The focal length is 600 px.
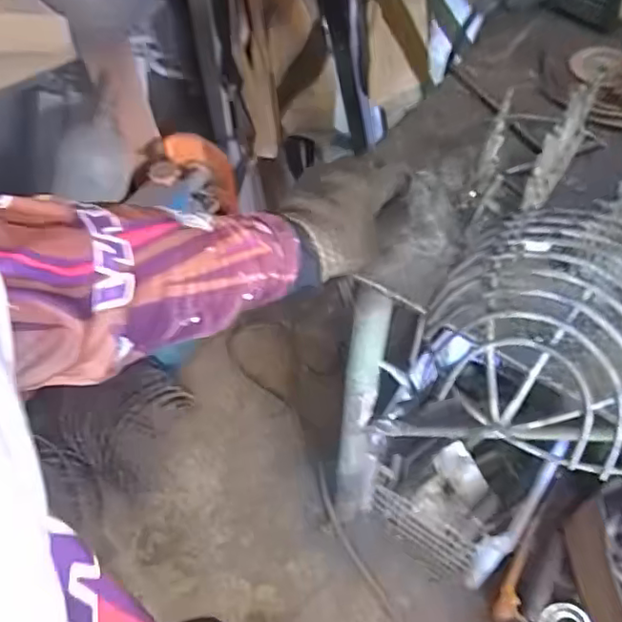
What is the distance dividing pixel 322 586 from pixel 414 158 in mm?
957

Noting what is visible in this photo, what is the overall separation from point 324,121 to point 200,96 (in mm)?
320

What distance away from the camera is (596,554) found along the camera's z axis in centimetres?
112.1

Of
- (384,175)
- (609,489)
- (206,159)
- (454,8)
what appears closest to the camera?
(384,175)

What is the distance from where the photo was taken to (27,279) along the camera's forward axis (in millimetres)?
281

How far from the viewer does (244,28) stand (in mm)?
1115

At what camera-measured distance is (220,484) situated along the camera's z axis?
1406 mm

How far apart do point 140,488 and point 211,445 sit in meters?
0.186

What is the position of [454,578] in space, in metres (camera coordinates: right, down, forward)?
(0.283, 0.528, 1.217)

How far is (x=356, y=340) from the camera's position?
773 millimetres

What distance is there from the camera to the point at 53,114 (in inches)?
53.21

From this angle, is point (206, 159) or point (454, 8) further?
point (206, 159)

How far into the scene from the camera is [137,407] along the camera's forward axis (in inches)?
53.44

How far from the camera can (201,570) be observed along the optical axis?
4.218 ft

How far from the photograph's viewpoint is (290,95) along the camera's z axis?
4.736 feet

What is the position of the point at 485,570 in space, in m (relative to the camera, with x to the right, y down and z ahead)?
(0.321, 0.477, 1.135)

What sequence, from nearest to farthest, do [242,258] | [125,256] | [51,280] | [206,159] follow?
[51,280] < [125,256] < [242,258] < [206,159]

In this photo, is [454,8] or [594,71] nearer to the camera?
[594,71]

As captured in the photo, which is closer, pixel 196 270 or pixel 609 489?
pixel 196 270

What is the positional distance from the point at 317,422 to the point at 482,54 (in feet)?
3.090

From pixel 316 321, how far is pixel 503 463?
2.085 ft

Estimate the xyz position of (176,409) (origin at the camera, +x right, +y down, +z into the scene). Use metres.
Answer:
(-0.308, 0.223, 1.386)

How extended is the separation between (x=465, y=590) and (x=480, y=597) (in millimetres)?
31
